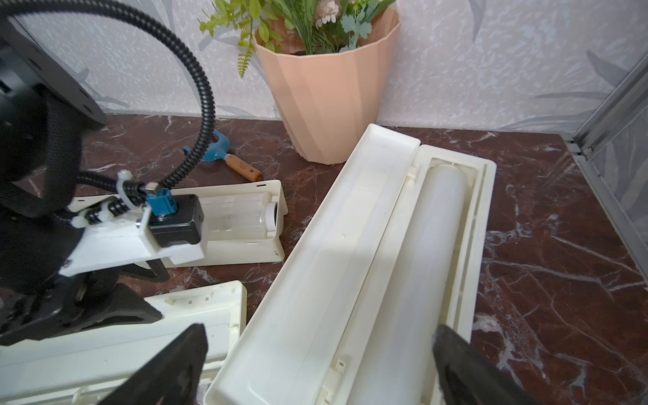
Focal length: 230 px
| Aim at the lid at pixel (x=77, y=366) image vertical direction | down |
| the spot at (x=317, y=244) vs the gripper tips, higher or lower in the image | higher |
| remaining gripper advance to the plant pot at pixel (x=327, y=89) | 25.5 centimeters |
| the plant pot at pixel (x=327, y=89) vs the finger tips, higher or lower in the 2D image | higher |
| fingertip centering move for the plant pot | 1.1 centimeters right, 8.1 centimeters up |
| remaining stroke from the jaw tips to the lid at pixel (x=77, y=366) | 9.6 centimeters |
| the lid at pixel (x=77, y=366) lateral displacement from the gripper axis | 28.6 centimeters left |
